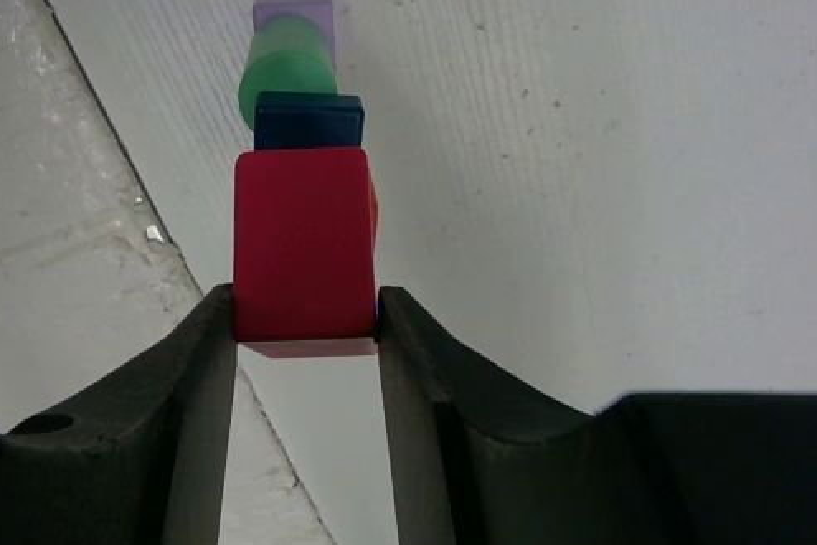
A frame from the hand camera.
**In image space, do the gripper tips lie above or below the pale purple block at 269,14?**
below

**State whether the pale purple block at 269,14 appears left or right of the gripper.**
left

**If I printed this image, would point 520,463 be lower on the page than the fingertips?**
yes

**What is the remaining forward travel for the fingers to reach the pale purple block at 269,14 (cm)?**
12.1

